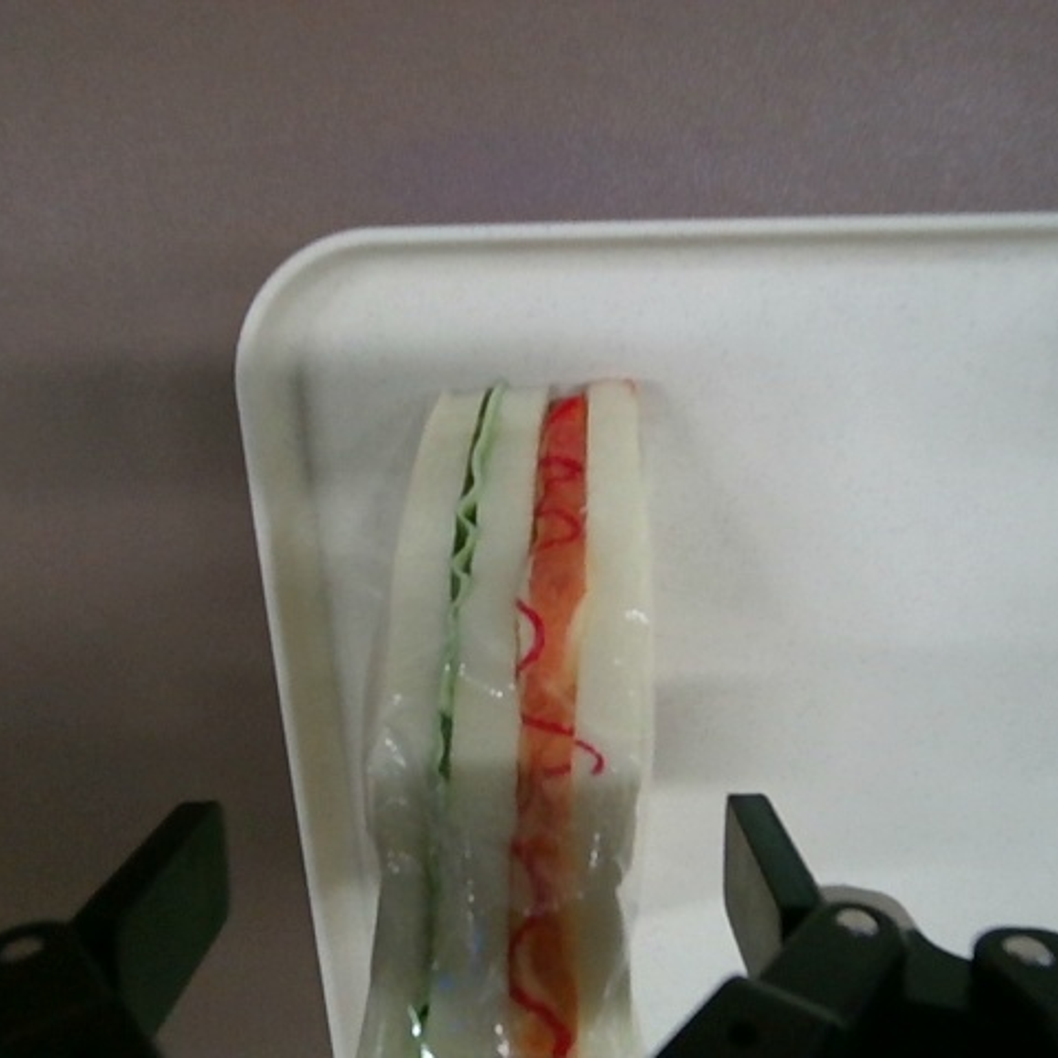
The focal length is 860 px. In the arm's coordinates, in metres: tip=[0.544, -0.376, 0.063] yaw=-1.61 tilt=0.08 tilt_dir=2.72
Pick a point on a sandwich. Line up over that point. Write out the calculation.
Sandwich: at (538, 662)
Going straight down, the gripper lands at: (522, 814)
Offset right in the image ≈ 0.005 m
Offset up in the image ≈ 0.034 m
Image right, in the arm's axes = (cos(yaw), sin(yaw)) = (cos(-1.61), sin(-1.61)) = (-0.039, -0.999)
Image up, in the arm's axes = (-sin(yaw), cos(yaw)) = (0.999, -0.039)
Move = offset right × image right + offset up × image up = 0.005 × (-0.039, -0.999) + 0.034 × (0.999, -0.039) = (0.034, -0.006) m
Goal = tip + move = (0.544, -0.376) + (0.034, -0.006) = (0.578, -0.382) m
Length of the move = √(0.034² + (-0.006)²) = 0.035 m
Lined up to begin with (within 0.02 m)? 0.035 ≥ 0.02, so no
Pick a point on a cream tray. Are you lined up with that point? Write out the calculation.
Cream tray: at (935, 444)
Going straight down, the gripper lands at: (522, 814)
Offset right in the image ≈ 0.096 m
Offset up in the image ≈ 0.063 m
Image right, in the arm's axes = (cos(yaw), sin(yaw)) = (cos(-1.61), sin(-1.61)) = (-0.039, -0.999)
Image up, in the arm's axes = (-sin(yaw), cos(yaw)) = (0.999, -0.039)
Move = offset right × image right + offset up × image up = 0.096 × (-0.039, -0.999) + 0.063 × (0.999, -0.039) = (0.059, -0.098) m
Goal = tip + move = (0.544, -0.376) + (0.059, -0.098) = (0.603, -0.474) m
Length of the move = √(0.059² + (-0.098)²) = 0.114 m
Lined up (within 0.02 m)? 0.114 ≥ 0.02, so no
